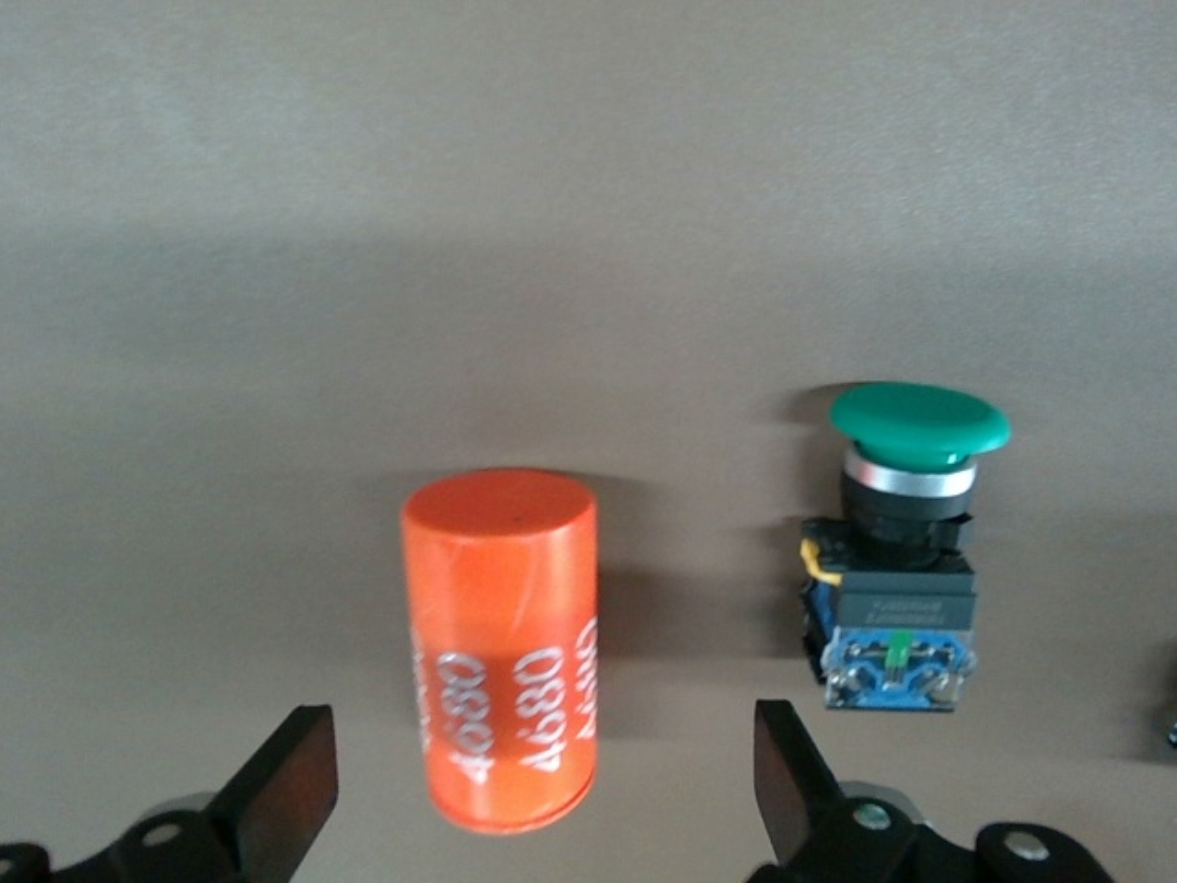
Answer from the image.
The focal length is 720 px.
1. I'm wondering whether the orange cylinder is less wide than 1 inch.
no
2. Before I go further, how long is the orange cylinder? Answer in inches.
4 inches, roughly.
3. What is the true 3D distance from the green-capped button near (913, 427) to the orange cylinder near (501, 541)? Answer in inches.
4 inches
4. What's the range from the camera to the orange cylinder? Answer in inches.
That's 6 inches.
